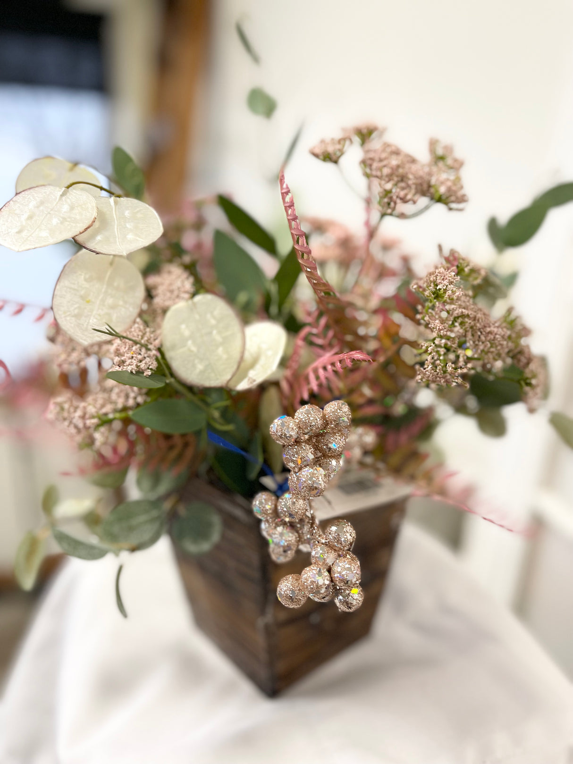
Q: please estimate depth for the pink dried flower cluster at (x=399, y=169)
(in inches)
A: 13.7 inches
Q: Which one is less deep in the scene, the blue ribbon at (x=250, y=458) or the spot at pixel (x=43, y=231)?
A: the spot at pixel (x=43, y=231)
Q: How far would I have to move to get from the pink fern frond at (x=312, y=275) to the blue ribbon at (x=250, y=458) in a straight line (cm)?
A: 11.4 centimetres
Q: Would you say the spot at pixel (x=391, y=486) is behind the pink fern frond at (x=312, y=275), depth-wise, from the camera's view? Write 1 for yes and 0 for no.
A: 1
